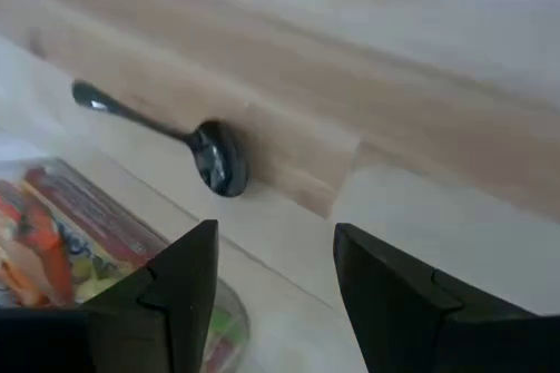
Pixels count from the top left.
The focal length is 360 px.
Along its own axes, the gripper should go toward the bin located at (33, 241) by 6 inches left and 2 inches down.
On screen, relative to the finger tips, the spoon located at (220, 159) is higher.
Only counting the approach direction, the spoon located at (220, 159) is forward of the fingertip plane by 3 inches.
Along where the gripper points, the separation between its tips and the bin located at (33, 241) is 4 inches.
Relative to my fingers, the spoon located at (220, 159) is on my left.
